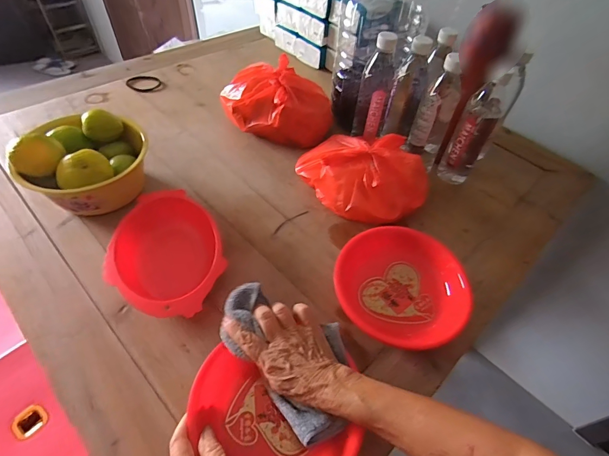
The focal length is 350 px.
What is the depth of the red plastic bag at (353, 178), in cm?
62.8
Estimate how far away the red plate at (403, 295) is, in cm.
50.9
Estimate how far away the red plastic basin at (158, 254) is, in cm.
50.3
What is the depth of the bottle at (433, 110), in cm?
64.2
